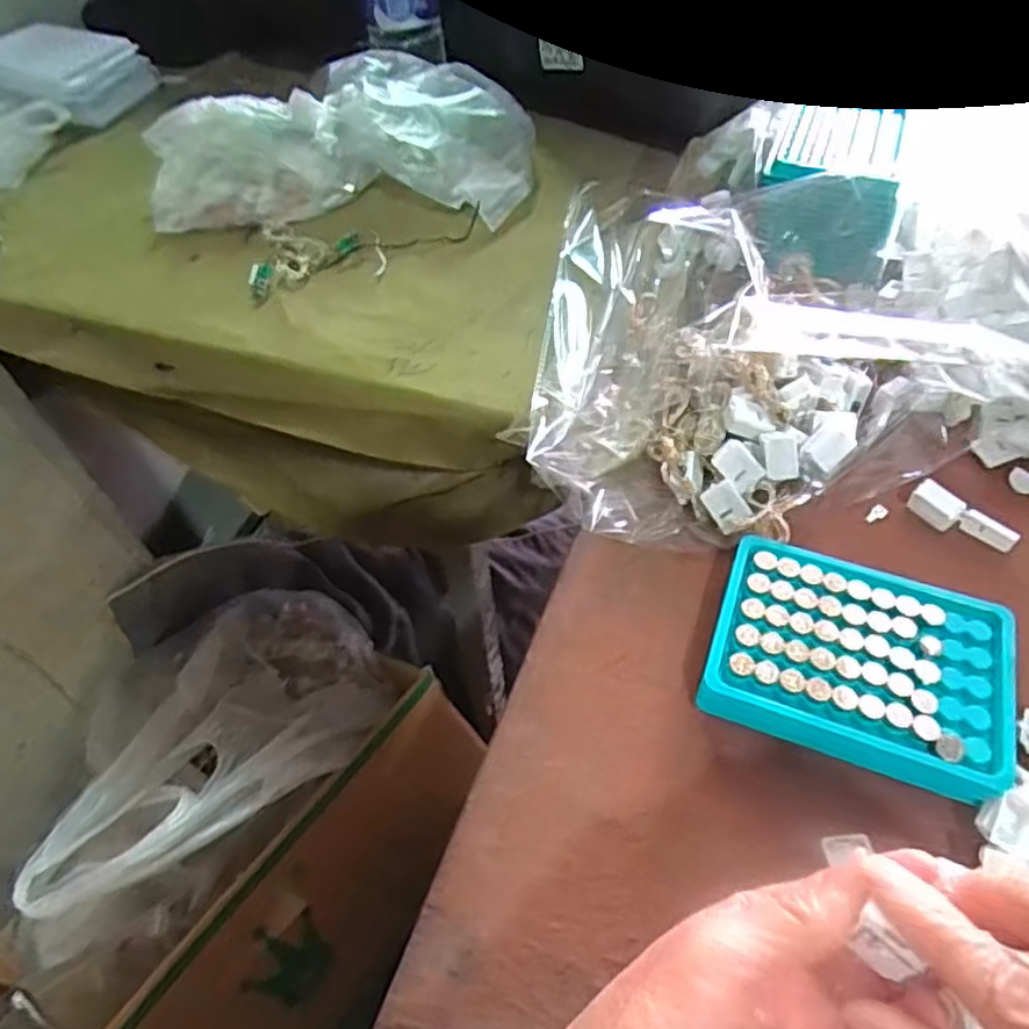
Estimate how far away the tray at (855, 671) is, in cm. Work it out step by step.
Endpoints: (713, 629), (1016, 718)
Actual size ≈ 15.1 cm
Size in the image = √((1016 − 713)² + (718 − 629)²) = 316 px
Focal length ≈ 750 px
Distance = focal length × actual size / size in the image = 750 × 15.1 / 316 = 35.8 cm
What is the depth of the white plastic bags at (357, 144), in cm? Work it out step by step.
Endpoints: (145, 141), (534, 139)
Actual size ≈ 30.9 cm
Size in the image = √((534 − 145)² + (141 − 139)²) = 389 px
Distance = focal length × actual size / size in the image = 750 × 30.9 / 389 = 59.6 cm
